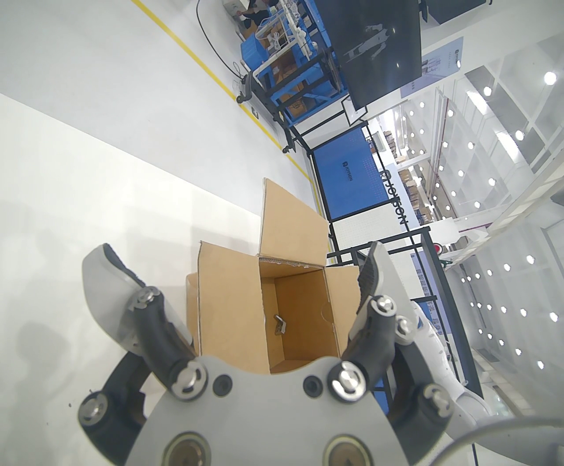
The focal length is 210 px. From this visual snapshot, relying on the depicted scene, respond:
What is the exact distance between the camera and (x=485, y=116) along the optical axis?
322.0cm

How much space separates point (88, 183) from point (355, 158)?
3716mm

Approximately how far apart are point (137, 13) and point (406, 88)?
341.8 cm

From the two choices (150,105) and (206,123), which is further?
(206,123)

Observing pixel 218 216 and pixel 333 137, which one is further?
pixel 333 137

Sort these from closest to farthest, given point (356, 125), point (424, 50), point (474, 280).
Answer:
1. point (424, 50)
2. point (356, 125)
3. point (474, 280)

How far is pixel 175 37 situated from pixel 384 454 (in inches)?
92.52

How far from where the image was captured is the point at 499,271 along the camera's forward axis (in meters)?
4.058

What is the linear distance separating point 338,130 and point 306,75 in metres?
1.265

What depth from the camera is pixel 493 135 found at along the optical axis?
3.260 m

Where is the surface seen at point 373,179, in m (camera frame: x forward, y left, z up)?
(3.208, -1.595, 0.880)

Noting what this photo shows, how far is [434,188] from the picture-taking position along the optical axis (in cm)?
485.0

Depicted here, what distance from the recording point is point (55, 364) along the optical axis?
203 mm

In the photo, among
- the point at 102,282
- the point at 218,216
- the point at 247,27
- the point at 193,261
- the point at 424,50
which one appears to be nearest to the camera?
the point at 102,282

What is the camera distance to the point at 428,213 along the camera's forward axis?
466.0 cm

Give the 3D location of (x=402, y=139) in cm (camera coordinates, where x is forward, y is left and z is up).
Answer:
(466.6, -302.3, 221.4)

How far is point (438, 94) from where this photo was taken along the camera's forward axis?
360.5cm

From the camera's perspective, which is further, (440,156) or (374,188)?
(440,156)

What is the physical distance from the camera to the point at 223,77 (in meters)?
2.045

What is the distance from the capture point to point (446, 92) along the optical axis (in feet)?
11.573

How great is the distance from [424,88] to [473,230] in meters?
3.152

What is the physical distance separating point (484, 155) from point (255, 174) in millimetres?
4530

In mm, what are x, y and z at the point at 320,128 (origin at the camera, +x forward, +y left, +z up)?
(3386, -826, 1751)
